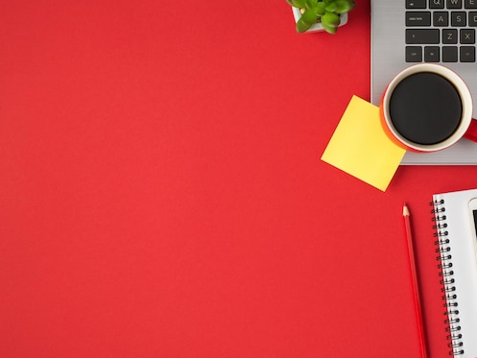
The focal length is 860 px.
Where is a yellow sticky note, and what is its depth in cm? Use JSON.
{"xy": [364, 146], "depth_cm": 93.8}
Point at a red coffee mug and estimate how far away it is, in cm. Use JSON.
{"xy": [464, 122], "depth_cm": 86.6}
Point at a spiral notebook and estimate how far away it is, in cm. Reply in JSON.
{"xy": [466, 274], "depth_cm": 94.3}
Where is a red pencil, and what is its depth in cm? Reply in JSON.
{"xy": [415, 283], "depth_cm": 94.0}
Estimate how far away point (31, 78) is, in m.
0.95
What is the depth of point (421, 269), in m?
0.95
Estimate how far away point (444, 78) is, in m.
0.88
